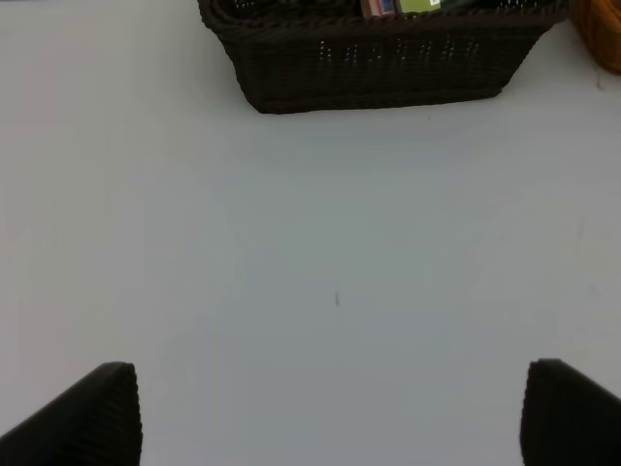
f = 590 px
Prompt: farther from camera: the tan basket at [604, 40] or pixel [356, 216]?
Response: The tan basket at [604, 40], I'd say.

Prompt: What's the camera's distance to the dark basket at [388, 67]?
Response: It's 48.4 centimeters away.

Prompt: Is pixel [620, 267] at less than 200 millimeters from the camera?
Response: No

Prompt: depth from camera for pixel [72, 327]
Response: Depth: 40.5 centimeters.

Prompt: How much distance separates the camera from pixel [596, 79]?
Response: Around 54.5 centimeters.

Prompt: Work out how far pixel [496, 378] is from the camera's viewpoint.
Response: Looks like 38.0 centimeters.

